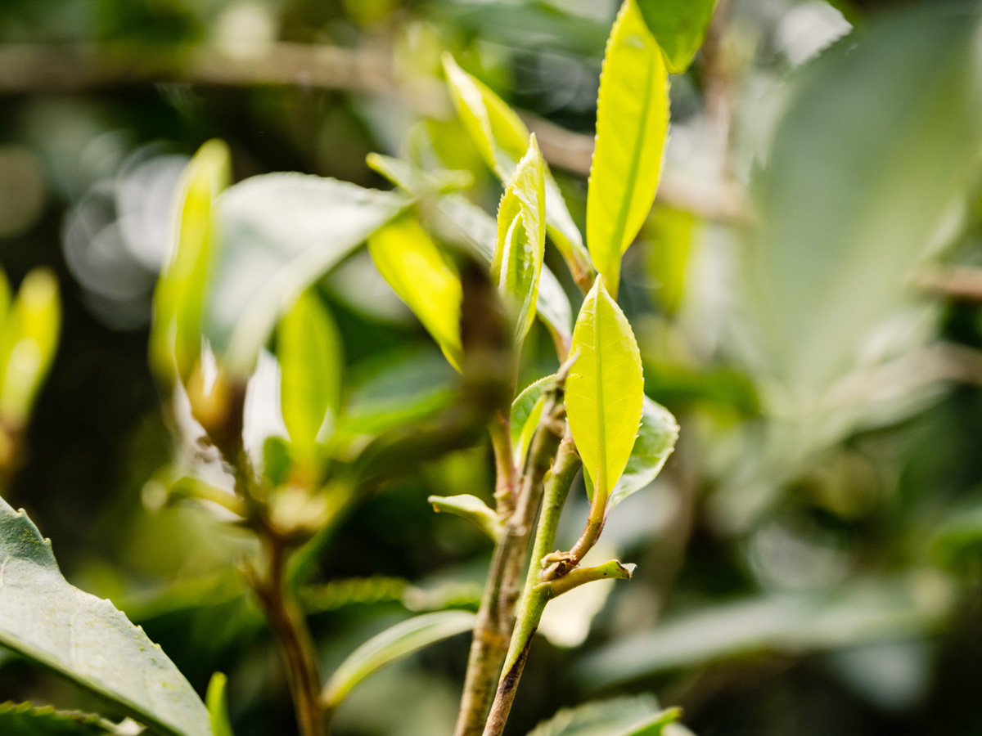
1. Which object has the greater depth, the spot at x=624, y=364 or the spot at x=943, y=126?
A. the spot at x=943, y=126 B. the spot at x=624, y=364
A
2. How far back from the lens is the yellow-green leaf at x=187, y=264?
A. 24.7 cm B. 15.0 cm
B
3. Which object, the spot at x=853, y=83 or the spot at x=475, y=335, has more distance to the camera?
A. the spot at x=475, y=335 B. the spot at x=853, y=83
B
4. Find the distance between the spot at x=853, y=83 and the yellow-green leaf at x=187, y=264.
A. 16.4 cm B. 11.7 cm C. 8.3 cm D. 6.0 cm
B
